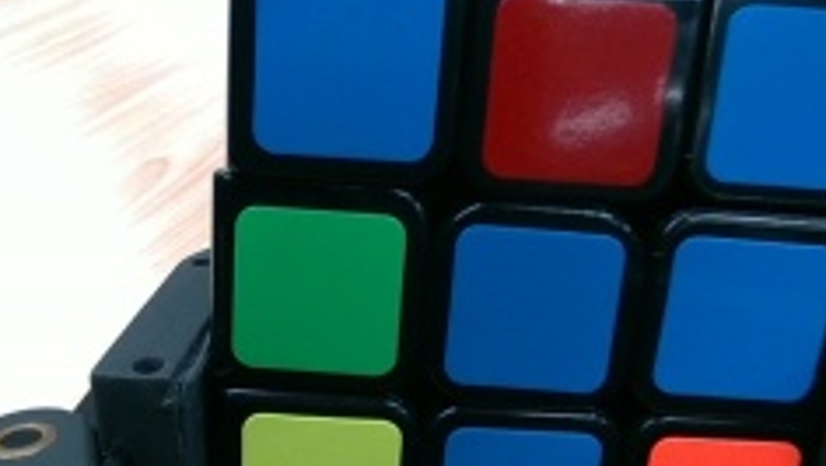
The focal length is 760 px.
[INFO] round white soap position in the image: Round white soap not found
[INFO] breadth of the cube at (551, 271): 1.7 centimeters
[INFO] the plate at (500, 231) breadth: Not in this picture
